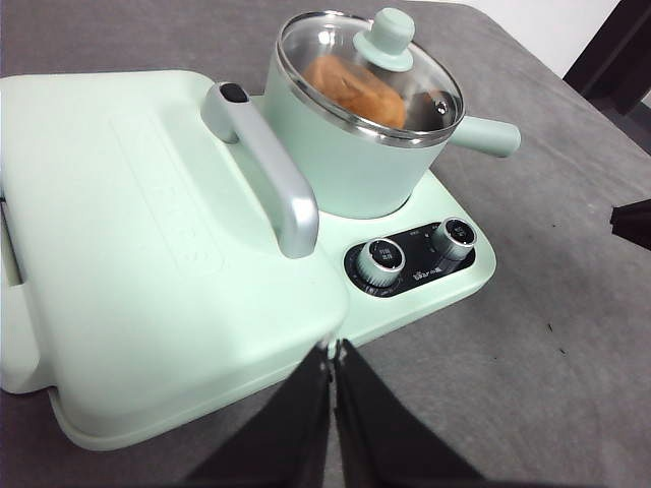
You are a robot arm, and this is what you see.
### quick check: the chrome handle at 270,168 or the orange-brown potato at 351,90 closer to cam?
chrome handle

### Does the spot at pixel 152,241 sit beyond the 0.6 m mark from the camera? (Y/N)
N

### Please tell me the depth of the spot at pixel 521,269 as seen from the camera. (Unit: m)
0.500

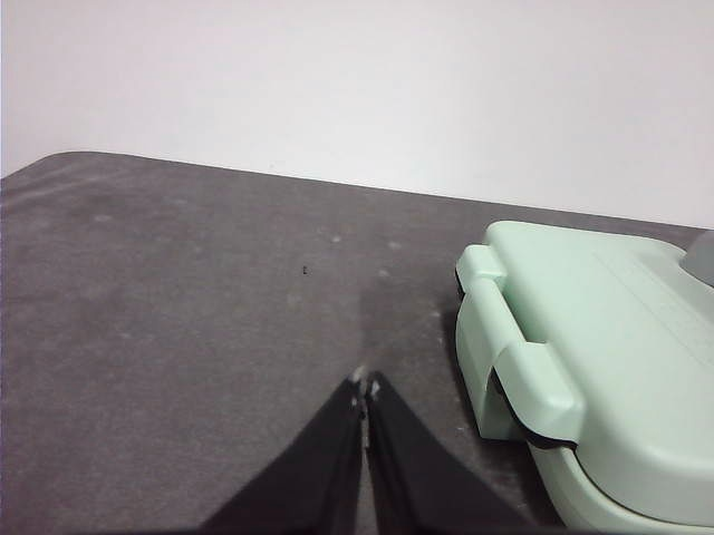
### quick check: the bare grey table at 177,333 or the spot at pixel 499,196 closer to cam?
bare grey table at 177,333

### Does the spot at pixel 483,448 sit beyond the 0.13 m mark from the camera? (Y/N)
Y

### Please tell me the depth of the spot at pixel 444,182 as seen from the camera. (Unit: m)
0.722

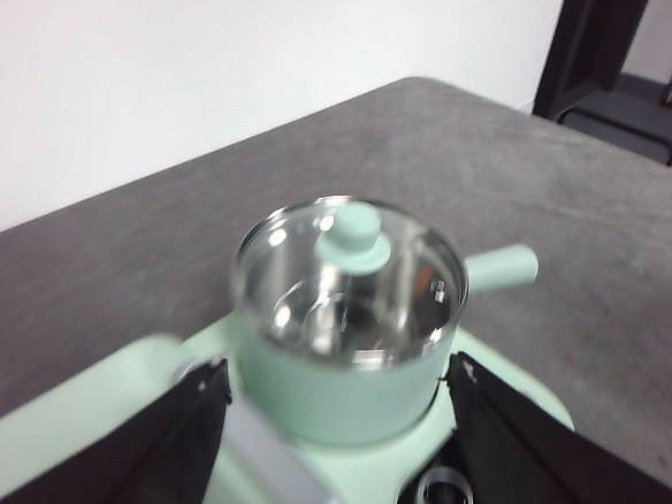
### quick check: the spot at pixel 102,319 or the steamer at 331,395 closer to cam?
steamer at 331,395

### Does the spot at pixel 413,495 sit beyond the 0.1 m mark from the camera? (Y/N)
Y

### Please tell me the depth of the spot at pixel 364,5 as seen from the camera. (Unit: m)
0.830

